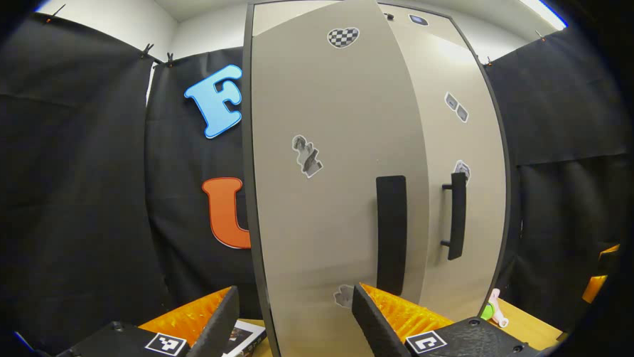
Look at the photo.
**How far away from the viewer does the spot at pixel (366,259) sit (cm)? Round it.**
26 cm

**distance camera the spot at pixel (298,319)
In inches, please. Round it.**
12 in

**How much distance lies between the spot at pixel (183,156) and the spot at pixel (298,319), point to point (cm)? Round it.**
78 cm

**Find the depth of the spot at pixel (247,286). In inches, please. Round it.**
30 in

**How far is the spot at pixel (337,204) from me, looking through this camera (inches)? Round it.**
11 in

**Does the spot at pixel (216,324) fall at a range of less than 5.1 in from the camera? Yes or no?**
yes

